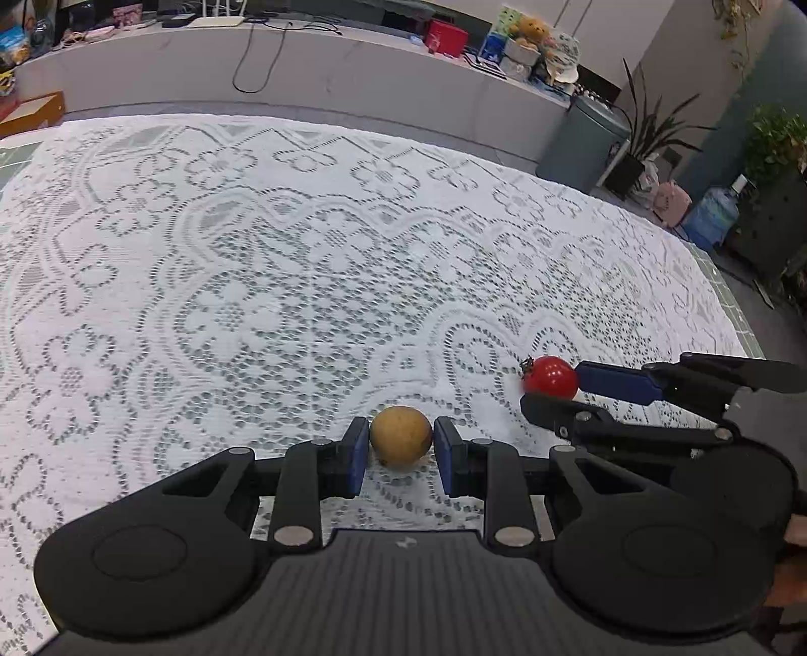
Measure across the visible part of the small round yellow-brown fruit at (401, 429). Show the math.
Physical span ≈ 2.7 cm
Edges: (401, 405), (401, 469)
Span in pixels = 469 - 405 = 64 px
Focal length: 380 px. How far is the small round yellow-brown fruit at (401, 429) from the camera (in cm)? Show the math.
Depth = focal length × physical span / span in pixels = 380 × 2.7 / 64 = 16.0 cm
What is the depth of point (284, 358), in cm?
18.6
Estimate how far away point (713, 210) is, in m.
1.61
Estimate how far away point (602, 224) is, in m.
0.40
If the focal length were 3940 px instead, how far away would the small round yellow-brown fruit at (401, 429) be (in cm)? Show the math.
Depth = focal length × physical span / span in pixels = 3940 × 2.7 / 64 = 166.2 cm
